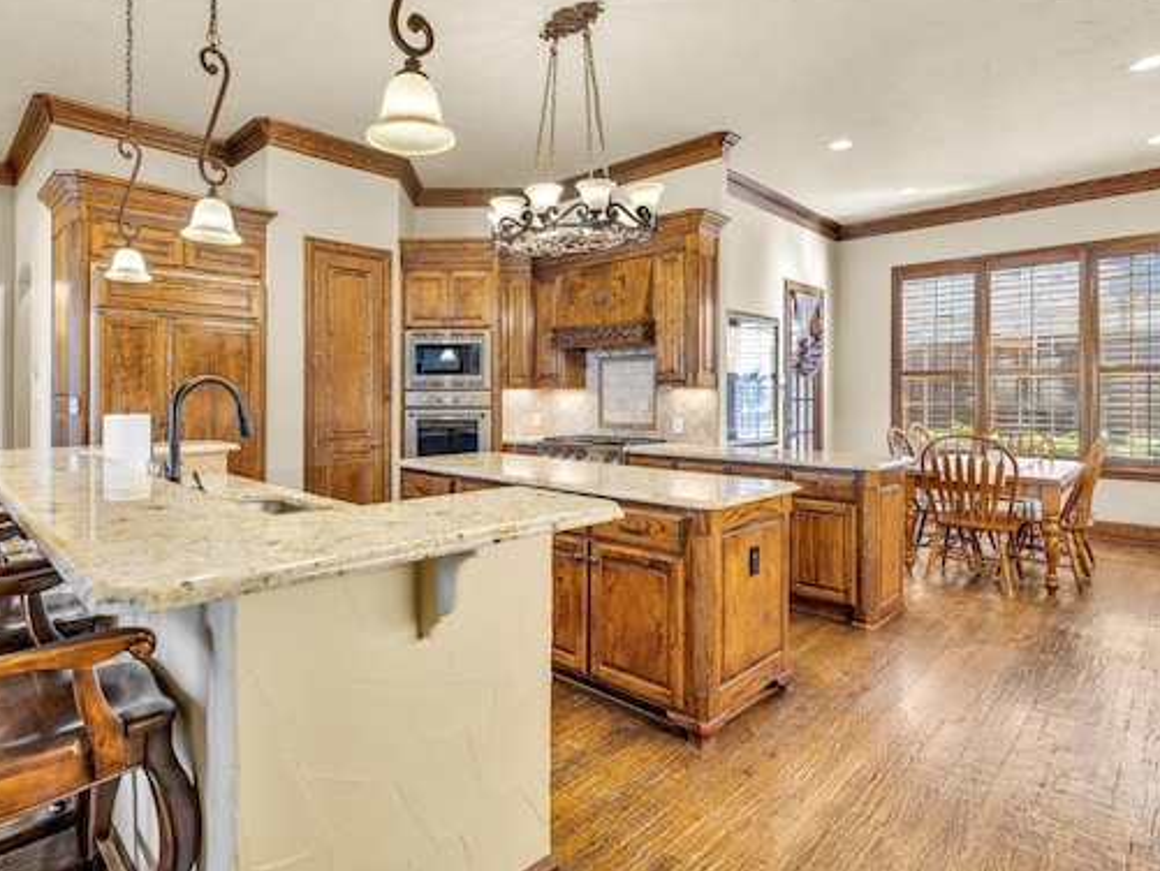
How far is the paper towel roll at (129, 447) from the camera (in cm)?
275.0
